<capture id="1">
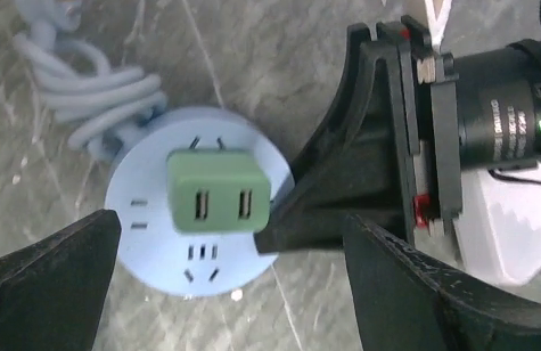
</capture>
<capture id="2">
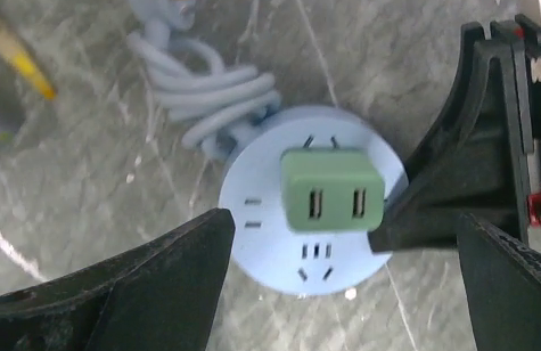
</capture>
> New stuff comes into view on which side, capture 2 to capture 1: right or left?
Right.
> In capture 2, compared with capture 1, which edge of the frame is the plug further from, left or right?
Left.
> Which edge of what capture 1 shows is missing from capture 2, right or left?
Right.
